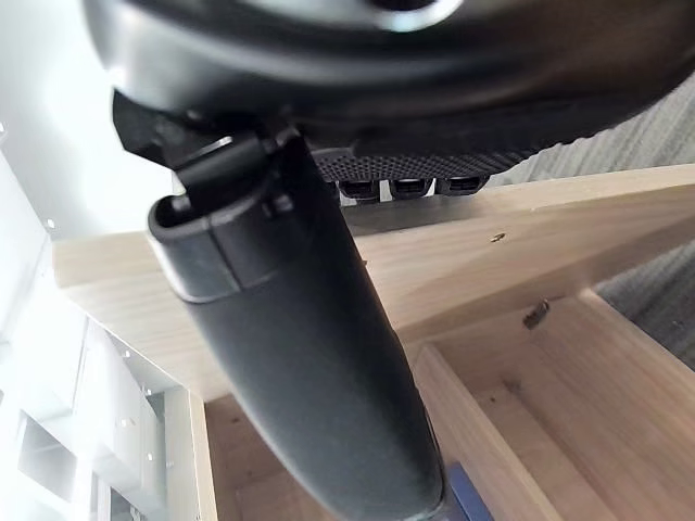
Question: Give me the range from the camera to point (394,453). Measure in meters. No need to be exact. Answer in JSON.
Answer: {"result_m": 0.07}

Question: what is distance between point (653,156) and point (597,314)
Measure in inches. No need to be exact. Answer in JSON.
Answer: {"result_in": 12}

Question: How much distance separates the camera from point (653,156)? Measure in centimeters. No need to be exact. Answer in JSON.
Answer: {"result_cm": 57}

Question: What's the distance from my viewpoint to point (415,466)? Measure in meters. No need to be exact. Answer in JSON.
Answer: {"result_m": 0.07}

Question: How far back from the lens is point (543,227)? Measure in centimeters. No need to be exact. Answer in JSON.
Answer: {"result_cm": 20}

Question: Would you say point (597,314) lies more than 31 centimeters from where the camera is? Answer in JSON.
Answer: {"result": true}

